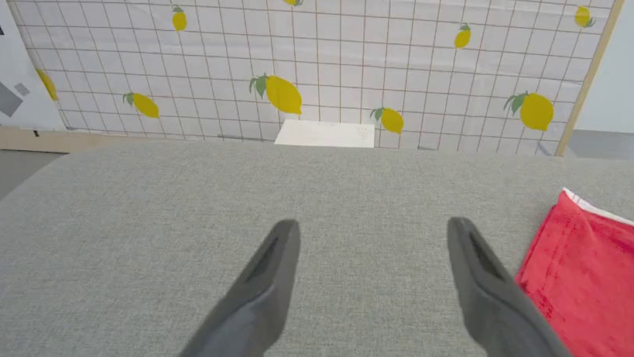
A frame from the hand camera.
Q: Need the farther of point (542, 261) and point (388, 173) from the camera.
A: point (388, 173)
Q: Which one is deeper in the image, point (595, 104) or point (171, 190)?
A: point (595, 104)
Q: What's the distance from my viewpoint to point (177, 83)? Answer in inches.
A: 35.8 inches
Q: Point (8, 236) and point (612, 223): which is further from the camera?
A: point (8, 236)
